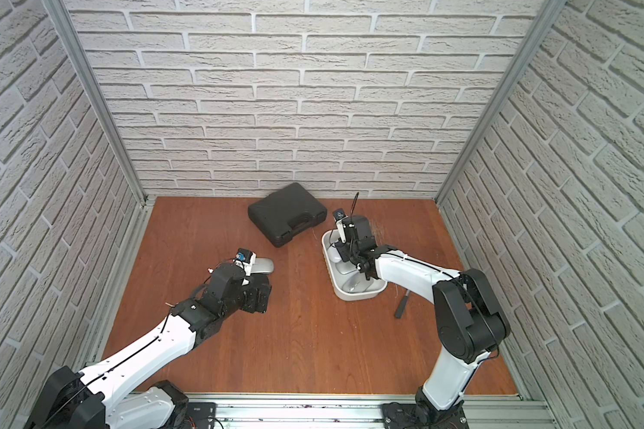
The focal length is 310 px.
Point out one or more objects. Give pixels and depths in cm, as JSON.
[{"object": "black plastic tool case", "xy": [281, 215], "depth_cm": 111.2}, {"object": "aluminium front rail", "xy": [242, 418], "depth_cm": 76.5}]
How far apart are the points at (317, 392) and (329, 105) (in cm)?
82.6
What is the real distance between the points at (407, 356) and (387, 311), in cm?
13.3
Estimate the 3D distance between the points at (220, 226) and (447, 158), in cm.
85.2
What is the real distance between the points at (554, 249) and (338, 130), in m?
0.663
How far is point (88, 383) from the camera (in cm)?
42.7
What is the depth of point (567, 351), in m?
0.722
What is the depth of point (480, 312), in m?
0.523
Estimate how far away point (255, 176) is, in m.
1.190
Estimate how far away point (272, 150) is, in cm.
110.7
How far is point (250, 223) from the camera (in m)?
1.147
